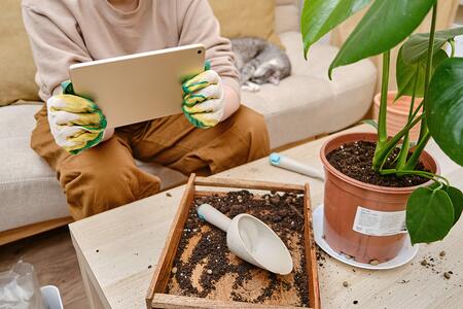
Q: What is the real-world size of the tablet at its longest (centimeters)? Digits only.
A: 21.8
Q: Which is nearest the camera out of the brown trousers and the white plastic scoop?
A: white plastic scoop
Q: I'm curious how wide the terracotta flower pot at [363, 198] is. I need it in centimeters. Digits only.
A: 19.4
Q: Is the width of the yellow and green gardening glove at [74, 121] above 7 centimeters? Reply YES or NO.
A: YES
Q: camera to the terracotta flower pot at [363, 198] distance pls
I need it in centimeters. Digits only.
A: 90.4
